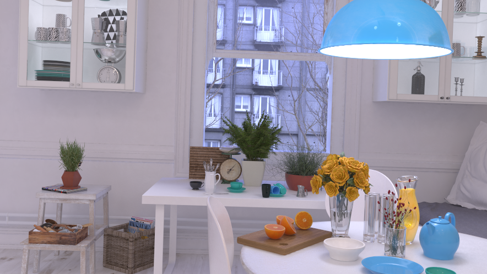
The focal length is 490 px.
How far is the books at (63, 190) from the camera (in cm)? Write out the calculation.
Edge pixels: (43, 186), (84, 190)
Physical size ≈ 28.3 cm
Apparent size = √((84 − 43)² + (190 − 186)²) = 41 px
Distance from the camera = focal length × physical size / apparent size = 490 × 28.3 / 41 = 338.2 cm
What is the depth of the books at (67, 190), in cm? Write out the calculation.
Edge pixels: (41, 189), (86, 190)
Physical size ≈ 31.2 cm
Apparent size = √((86 − 41)² + (190 − 189)²) = 45 px
Distance from the camera = focal length × physical size / apparent size = 490 × 31.2 / 45 = 339.7 cm
